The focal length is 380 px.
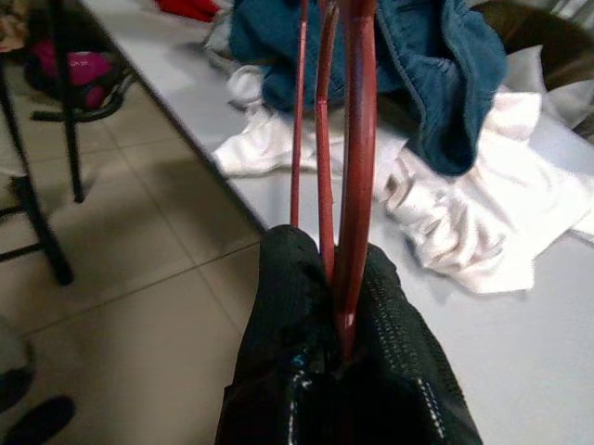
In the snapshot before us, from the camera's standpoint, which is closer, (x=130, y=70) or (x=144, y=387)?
(x=130, y=70)

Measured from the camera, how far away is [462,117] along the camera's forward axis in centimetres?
36.6

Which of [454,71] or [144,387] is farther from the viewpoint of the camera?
[144,387]

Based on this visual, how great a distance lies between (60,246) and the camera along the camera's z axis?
3.346 feet

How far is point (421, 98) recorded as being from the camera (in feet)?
1.133

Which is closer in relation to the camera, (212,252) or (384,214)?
(384,214)

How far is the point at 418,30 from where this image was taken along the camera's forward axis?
0.348 metres

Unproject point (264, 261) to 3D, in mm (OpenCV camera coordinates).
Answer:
(-7, 9, 78)

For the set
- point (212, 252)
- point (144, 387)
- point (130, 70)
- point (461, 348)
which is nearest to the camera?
point (461, 348)

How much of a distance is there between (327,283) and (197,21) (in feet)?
1.820

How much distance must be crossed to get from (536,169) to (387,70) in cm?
26.8

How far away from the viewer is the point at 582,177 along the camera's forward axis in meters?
0.542

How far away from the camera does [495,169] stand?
0.437 meters

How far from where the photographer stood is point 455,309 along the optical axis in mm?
298

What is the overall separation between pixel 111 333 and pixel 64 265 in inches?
8.66

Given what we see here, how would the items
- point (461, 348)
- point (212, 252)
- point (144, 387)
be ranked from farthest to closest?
1. point (212, 252)
2. point (144, 387)
3. point (461, 348)

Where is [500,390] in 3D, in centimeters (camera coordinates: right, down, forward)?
(14.3, 12.0, 26.1)

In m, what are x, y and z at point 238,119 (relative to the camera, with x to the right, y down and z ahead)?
(-0.058, -0.102, 0.376)

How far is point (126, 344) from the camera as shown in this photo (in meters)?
0.892

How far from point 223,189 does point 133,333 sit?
0.739m

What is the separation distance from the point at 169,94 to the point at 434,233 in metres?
0.288

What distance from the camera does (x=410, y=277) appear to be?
30.5 cm

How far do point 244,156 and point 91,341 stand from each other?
787mm
